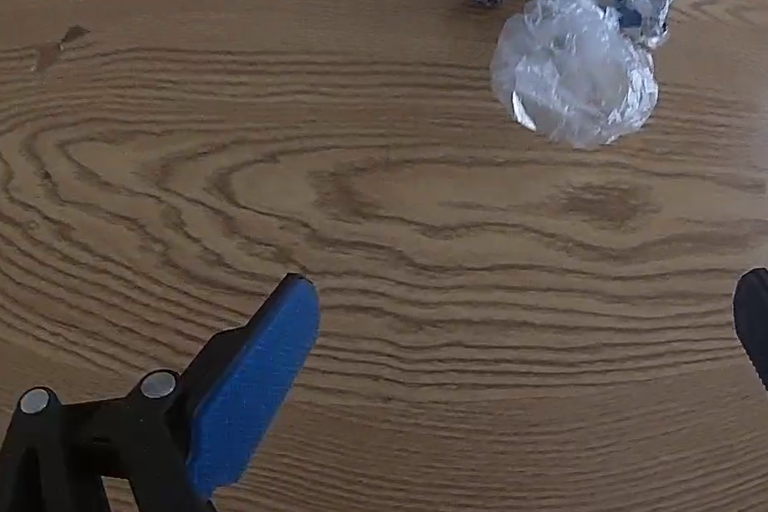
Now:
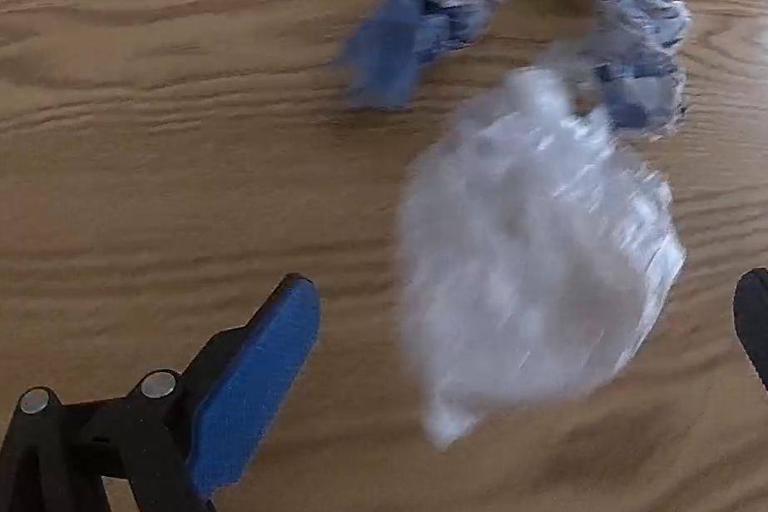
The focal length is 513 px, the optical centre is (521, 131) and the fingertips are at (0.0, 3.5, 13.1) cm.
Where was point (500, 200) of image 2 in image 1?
[550, 34]
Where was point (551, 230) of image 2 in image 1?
[578, 46]
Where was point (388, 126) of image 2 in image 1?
[488, 15]
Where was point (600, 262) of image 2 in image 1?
[606, 70]
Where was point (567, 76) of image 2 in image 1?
out of view
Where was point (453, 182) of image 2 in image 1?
[528, 23]
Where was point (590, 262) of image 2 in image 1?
[599, 64]
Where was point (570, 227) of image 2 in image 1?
[588, 46]
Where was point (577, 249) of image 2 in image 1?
[591, 56]
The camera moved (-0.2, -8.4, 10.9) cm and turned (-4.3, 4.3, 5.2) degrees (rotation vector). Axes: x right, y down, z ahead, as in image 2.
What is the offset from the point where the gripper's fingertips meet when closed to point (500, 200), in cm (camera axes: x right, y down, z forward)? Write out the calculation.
Same point in image 1: (550, 34)
Lens distortion: small
Without the rotation = (550, 34) rotated by (4.3, -4.3, -5.2) degrees = (501, -7)
Parallax in y = -7 − 200 = -207 px
Pixels from centre = -7 − 131 = -138 px
Depth = (focal length × move down − pixels from centre × move ahead) / parallax = (513 × (-8.4) − (-138) × 10.9) / (-207) = (-4309.2 − (-1504.2)) / (-207) = -2805 / (-207) = 13.6 cm
Right of the camera = (x − centre x) × depth / focal length = (500 − 521) × 13.6 / 513 = -0.6 cm
Down from the camera = (y − centre y) × depth / focal length = (200 − 131) × 13.6 / 513 = 1.8 cm
From the fingertips = (right, down, depth) − fingertips = (-0.6, 1.8, 13.6) − (0.0, 3.5, 13.1) = (-0.6, -1.7, 0.5) cm
Is that point where the fingertips would close? maybe
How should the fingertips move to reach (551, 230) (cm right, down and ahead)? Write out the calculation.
Same point in image 1: (578, 46)
Lens distortion: small
Without the rotation = (578, 46) rotated by (4.3, -4.3, -5.2) degrees = (530, 3)
Parallax in y = 3 − 230 = -227 px
Pixels from centre = 3 − 131 = -128 px
Depth = (focal length × move down − pixels from centre × move ahead) / parallax = (513 × (-8.4) − (-128) × 10.9) / (-227) = (-4309.2 − (-1395.2)) / (-227) = -2914 / (-227) = 12.8 cm
Right of the camera = (x − centre x) × depth / focal length = (551 − 521) × 12.8 / 513 = 0.7 cm
Down from the camera = (y − centre y) × depth / focal length = (230 − 131) × 12.8 / 513 = 2.5 cm
From the fingertips = (right, down, depth) − fingertips = (0.7, 2.5, 12.8) − (0.0, 3.5, 13.1) = (0.7, -1.0, -0.3) cm
Is that point where the fingertips would close? maybe
